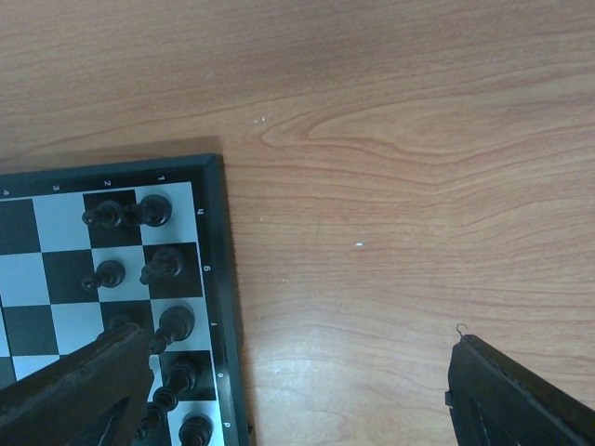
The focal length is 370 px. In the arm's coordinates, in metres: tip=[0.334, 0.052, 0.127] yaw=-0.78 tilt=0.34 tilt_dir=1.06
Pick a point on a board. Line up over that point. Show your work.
Board: at (52, 316)
Going straight down, the gripper lands at: (322, 257)
Offset right in the image ≈ -0.159 m
Offset up in the image ≈ -0.038 m
Image right, in the arm's axes = (cos(yaw), sin(yaw)) = (cos(-0.78), sin(-0.78)) = (0.711, -0.703)
Image up, in the arm's axes = (-sin(yaw), cos(yaw)) = (0.703, 0.711)
Move = offset right * image right + offset up * image up = -0.159 * (0.711, -0.703) + (-0.038) * (0.703, 0.711) = (-0.140, 0.085) m
Goal = tip + move = (0.334, 0.052) + (-0.140, 0.085) = (0.194, 0.137) m
Distance to move = sqrt((-0.140)^2 + 0.085^2) = 0.164 m
Lined up to begin with (within 0.02 m)? 0.164 >= 0.02, so no
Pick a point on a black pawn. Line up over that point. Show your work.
Black pawn: at (110, 273)
Going straight down, the gripper lands at: (322, 257)
Offset right in the image ≈ -0.116 m
Offset up in the image ≈ -0.008 m
Image right, in the arm's axes = (cos(yaw), sin(yaw)) = (cos(-0.78), sin(-0.78)) = (0.711, -0.703)
Image up, in the arm's axes = (-sin(yaw), cos(yaw)) = (0.703, 0.711)
Move = offset right * image right + offset up * image up = -0.116 * (0.711, -0.703) + (-0.008) * (0.703, 0.711) = (-0.088, 0.076) m
Goal = tip + move = (0.334, 0.052) + (-0.088, 0.076) = (0.246, 0.128) m
Distance to move = sqrt((-0.088)^2 + 0.076^2) = 0.116 m
Lined up to begin with (within 0.02 m)? 0.116 >= 0.02, so no
